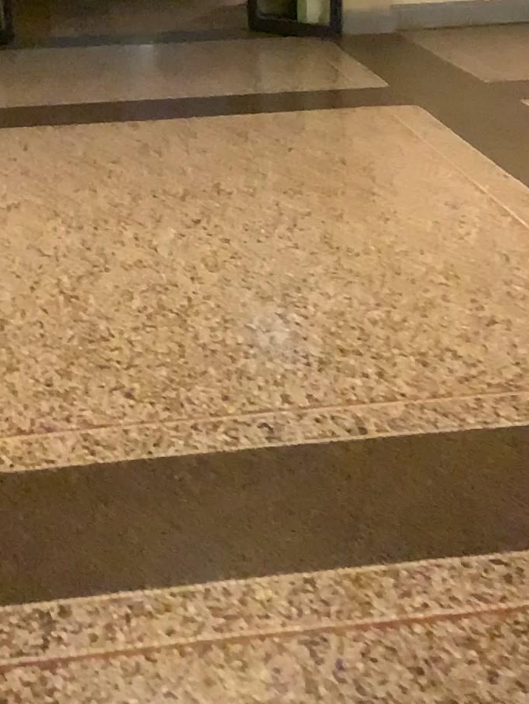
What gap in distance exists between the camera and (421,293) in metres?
3.89

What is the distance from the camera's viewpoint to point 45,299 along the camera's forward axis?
3903mm

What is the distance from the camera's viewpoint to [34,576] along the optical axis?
250 centimetres

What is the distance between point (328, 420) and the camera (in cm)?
311

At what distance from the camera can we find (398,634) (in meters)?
2.31

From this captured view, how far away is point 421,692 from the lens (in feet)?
7.10

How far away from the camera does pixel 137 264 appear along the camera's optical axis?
4183 mm

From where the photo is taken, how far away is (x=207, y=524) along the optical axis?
2676 millimetres

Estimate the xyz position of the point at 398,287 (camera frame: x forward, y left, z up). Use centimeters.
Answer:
(394, -43, 21)

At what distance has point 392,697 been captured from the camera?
7.06 ft

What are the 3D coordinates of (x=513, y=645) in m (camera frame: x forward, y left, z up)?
(2.28, -0.45, -0.53)

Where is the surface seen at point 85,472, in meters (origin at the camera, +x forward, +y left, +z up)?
(2.90, 0.42, -0.28)
